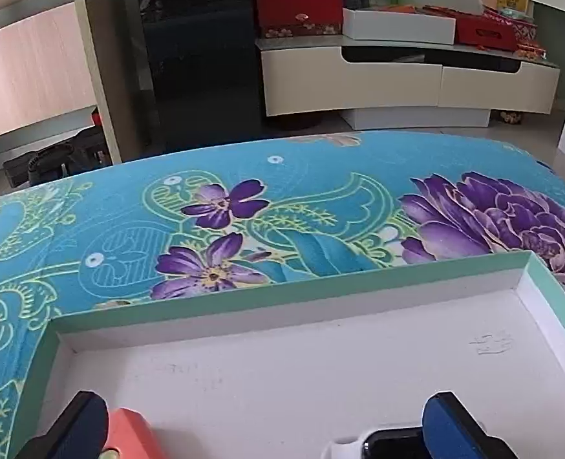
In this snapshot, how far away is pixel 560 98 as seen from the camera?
1543 millimetres

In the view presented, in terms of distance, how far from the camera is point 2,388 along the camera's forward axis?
18.2 centimetres

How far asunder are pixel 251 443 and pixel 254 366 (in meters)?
0.043

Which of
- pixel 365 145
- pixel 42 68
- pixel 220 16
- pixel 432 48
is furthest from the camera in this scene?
pixel 432 48

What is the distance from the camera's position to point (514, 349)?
0.616 ft

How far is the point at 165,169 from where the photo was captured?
1.155 ft

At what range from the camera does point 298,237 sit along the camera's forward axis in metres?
0.273

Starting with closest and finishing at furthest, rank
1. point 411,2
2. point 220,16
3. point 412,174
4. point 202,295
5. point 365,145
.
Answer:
point 202,295, point 412,174, point 365,145, point 220,16, point 411,2

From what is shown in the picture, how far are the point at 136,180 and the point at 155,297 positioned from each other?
0.147 m

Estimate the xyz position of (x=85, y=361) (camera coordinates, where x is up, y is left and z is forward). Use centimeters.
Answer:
(-7.2, 11.3, 19.6)

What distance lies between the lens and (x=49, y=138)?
1.408 m

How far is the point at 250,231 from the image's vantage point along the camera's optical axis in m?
0.280

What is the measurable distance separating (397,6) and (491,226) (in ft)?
4.862

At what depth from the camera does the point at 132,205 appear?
12.22 inches

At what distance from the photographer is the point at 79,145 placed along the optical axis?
103.9 cm

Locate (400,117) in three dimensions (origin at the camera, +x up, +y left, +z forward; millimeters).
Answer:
(429, -441, 1406)

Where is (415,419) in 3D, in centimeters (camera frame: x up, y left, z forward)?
(-8.6, -6.4, 16.2)

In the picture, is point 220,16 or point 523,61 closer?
point 220,16

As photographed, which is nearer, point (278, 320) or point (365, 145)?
point (278, 320)

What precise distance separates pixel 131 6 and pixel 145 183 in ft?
3.933

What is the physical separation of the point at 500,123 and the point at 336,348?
176.3cm

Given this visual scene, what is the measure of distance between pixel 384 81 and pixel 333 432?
1300mm

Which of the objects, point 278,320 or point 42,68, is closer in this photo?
point 278,320
